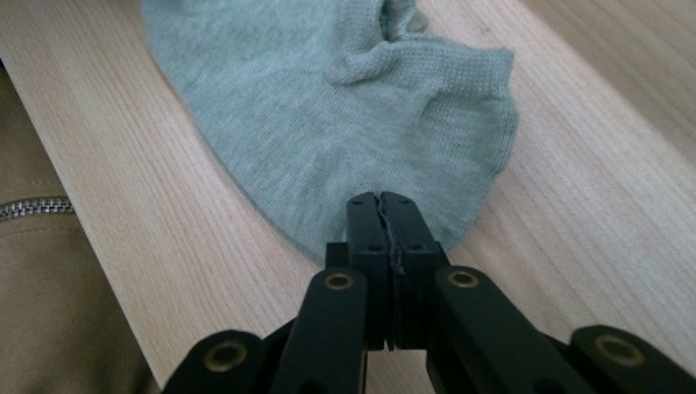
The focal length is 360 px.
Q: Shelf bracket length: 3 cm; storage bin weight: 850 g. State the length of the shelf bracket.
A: The shelf bracket is 3 cm long.
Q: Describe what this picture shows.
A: A black robotic gripper is closed over a pale blue-green sock on a light wood-grain surface, with tan fabric and a zipper at the left edge.
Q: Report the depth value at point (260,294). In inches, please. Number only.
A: 4.7
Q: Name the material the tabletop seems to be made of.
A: Wood or wood laminate
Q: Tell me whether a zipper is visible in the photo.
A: Yes, on the left
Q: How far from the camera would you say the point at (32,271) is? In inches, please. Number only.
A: 5.9
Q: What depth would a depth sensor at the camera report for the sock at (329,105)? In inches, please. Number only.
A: 4.8
